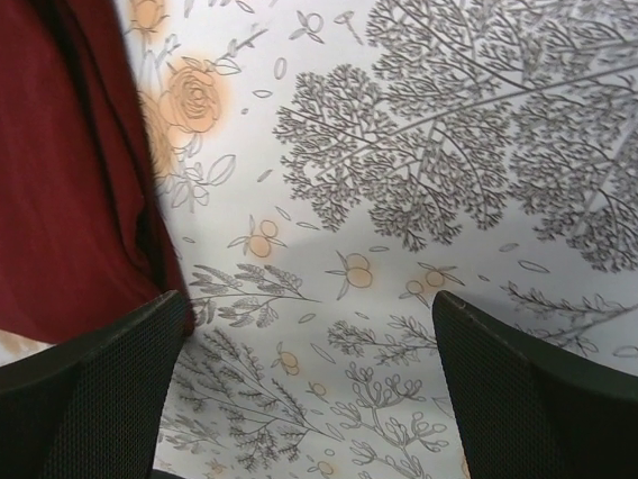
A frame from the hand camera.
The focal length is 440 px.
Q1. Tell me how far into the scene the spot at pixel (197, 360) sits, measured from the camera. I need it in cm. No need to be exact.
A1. 25

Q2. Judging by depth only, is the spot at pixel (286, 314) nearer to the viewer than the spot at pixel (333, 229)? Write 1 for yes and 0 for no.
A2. 0

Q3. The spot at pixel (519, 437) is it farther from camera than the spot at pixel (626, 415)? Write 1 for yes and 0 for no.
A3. 1

